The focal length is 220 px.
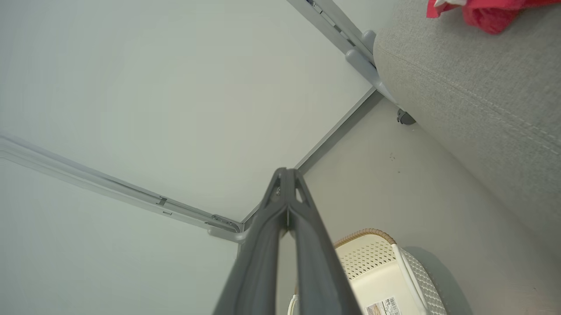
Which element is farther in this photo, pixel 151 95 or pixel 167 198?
pixel 167 198

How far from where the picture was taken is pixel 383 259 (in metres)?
0.494

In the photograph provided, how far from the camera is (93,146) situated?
83.9 centimetres

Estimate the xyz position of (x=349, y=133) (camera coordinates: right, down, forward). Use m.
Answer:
(0.289, -0.097, 0.897)

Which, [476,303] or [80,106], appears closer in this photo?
[476,303]

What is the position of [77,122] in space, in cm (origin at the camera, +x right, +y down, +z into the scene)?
(-75.0, -12.9, 77.2)

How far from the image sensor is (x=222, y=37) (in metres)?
0.649

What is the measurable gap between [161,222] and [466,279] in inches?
39.37

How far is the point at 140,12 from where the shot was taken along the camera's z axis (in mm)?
592

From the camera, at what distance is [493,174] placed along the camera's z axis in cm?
22.3

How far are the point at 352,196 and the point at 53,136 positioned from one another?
114.6 centimetres

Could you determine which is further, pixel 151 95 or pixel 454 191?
pixel 151 95

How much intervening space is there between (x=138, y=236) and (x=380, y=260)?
84.4 cm

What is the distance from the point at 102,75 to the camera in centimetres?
68.3

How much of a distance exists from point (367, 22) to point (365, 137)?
377 millimetres

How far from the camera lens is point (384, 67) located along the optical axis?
0.405 meters

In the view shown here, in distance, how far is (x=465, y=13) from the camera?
194 millimetres

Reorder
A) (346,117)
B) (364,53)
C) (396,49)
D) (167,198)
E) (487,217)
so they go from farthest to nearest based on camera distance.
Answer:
(167,198) > (346,117) > (364,53) > (487,217) > (396,49)

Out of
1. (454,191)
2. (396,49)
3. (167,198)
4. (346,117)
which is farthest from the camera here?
(167,198)

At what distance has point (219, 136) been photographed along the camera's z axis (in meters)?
0.851

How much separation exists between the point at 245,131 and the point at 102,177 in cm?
66.1

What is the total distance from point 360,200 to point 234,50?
2.049ft

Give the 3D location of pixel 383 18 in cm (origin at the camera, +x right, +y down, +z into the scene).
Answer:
(31.1, -41.7, 63.3)
